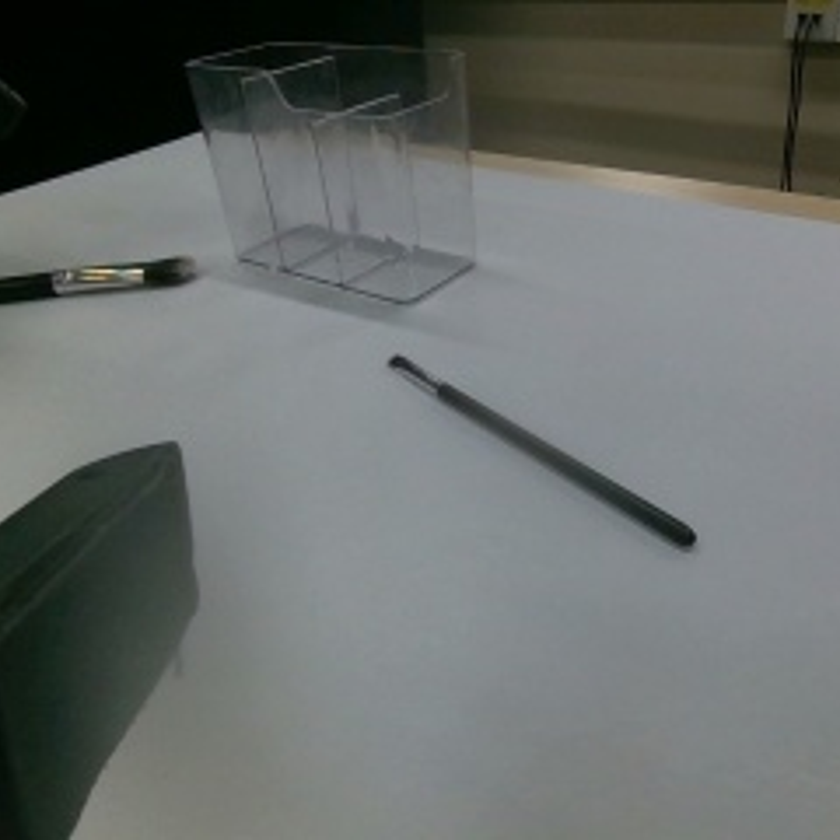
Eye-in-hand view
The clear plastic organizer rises 9.6 centimetres from the work surface.
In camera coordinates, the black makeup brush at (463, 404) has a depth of 27.7 centimetres.
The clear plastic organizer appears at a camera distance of 33.0 centimetres.
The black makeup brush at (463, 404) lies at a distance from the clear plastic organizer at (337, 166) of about 13.0 centimetres.
